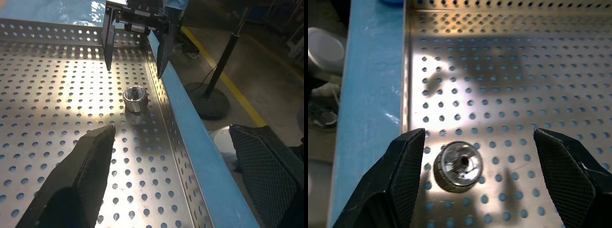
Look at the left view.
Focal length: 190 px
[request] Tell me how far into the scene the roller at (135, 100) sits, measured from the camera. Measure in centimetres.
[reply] 25.6
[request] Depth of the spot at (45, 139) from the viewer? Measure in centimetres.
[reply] 22.1
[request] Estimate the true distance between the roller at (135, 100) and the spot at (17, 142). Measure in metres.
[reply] 0.149
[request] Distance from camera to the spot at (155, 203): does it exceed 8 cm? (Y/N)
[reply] Y.
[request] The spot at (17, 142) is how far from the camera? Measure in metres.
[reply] 0.214
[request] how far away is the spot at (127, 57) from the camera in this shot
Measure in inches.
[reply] 14.7
